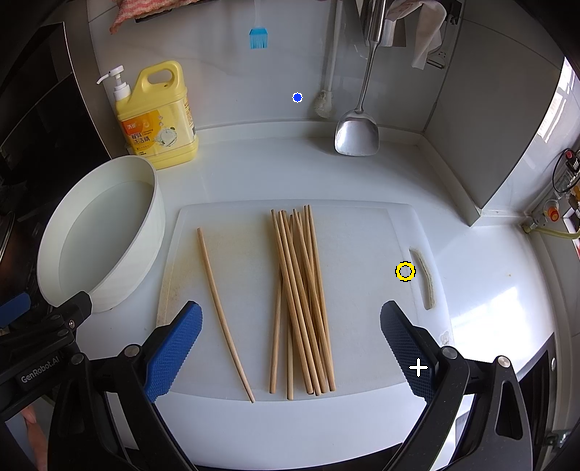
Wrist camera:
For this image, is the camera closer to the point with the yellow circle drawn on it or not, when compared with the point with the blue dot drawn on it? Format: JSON {"answer": true}
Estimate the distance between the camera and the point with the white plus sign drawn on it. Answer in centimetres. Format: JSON {"answer_cm": 6.3}
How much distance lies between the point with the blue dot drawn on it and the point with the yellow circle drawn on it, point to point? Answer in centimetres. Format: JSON {"answer_cm": 38.3}
